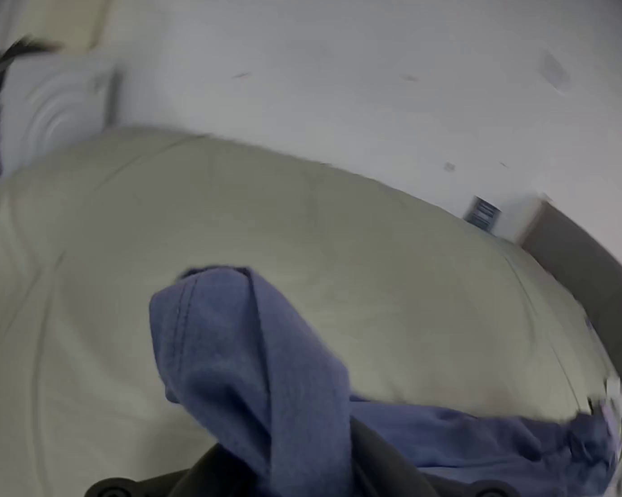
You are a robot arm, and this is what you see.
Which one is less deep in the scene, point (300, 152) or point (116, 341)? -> point (116, 341)
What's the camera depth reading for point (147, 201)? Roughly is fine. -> 44 centimetres
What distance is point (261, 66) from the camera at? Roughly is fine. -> 88 centimetres
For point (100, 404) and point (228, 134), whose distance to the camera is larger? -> point (228, 134)
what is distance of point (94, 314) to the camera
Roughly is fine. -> 21 centimetres
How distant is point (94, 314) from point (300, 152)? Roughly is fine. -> 99 centimetres
